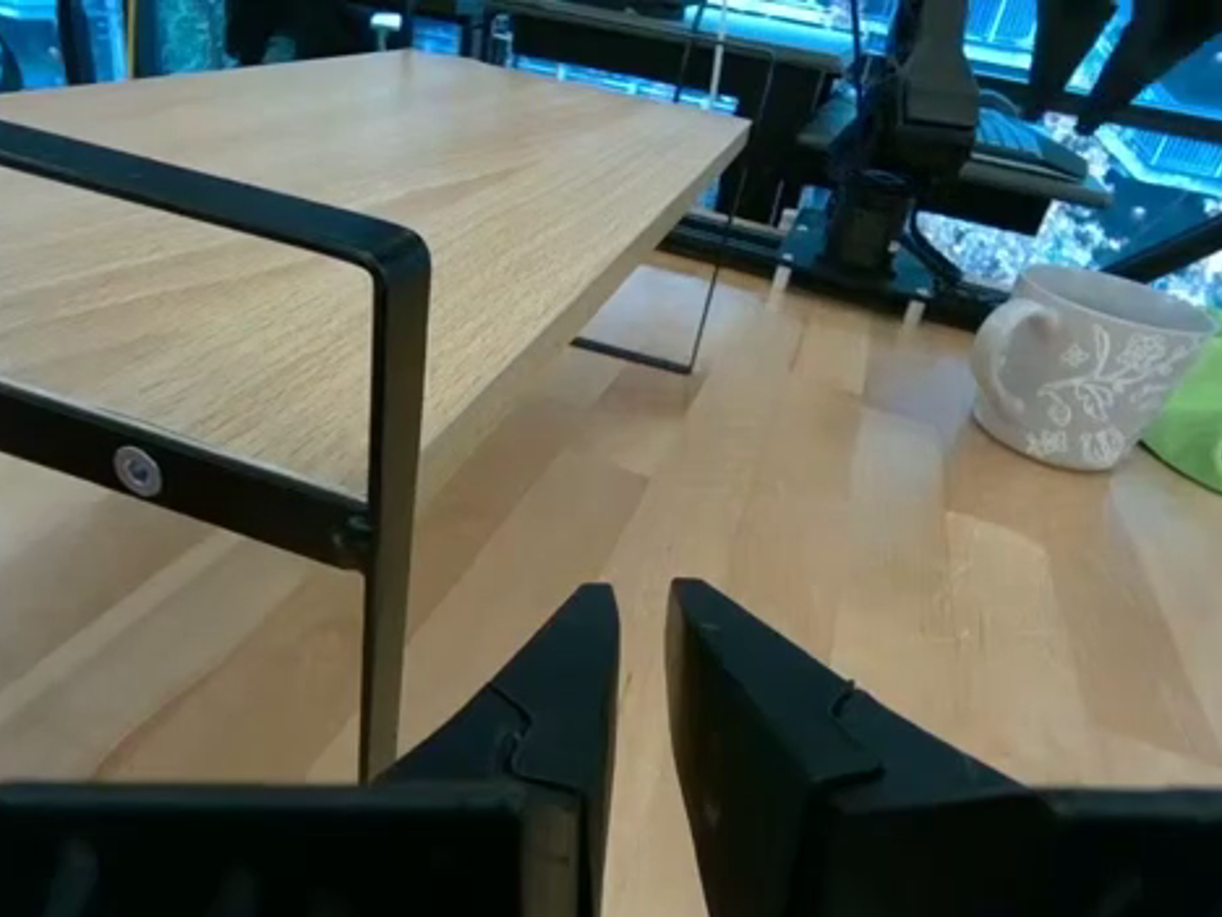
The grey mug width? Report lengths in centimetres.

10.4

Quick one: depth of the handle at x=1022, y=312? Report lengths in centimetres.

48.1

